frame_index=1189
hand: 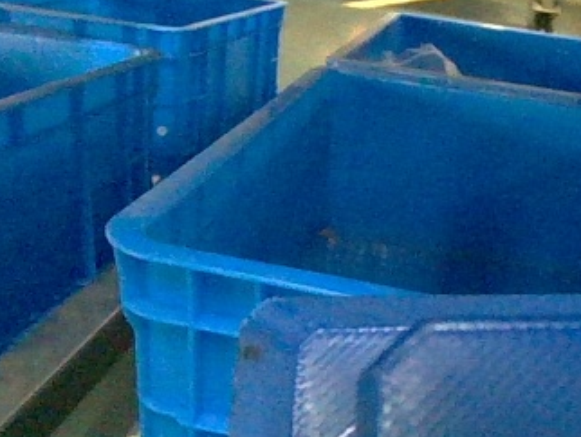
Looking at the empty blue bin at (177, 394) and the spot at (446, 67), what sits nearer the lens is the empty blue bin at (177, 394).
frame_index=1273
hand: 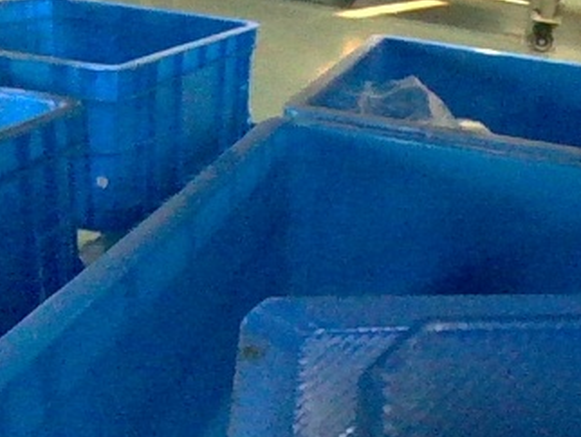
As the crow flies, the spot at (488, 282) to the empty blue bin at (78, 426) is 36 cm.
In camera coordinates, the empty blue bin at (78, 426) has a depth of 28 cm.
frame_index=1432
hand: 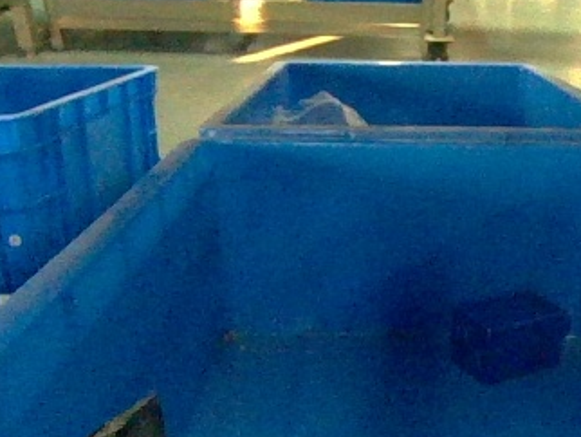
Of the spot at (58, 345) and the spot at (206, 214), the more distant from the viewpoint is the spot at (206, 214).
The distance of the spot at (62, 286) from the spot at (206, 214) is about 23 cm.
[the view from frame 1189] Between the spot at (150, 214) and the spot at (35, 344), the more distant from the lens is the spot at (35, 344).
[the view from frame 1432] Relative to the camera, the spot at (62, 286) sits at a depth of 29 cm.
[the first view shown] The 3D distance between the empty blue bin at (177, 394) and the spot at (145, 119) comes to 39 cm.
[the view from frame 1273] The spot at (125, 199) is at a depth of 73 cm.
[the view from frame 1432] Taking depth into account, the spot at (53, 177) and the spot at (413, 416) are 41 cm apart.
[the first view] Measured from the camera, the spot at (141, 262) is 28 cm away.
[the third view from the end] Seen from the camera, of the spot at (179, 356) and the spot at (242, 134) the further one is the spot at (242, 134).
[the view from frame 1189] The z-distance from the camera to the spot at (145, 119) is 66 cm.
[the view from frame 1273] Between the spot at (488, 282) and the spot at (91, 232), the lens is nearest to the spot at (488, 282).
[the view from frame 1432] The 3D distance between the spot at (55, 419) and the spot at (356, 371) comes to 28 cm.
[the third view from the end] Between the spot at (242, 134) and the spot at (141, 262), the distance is 18 cm.
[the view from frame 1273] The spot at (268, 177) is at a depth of 52 cm.
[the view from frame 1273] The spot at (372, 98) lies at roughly 80 cm from the camera.
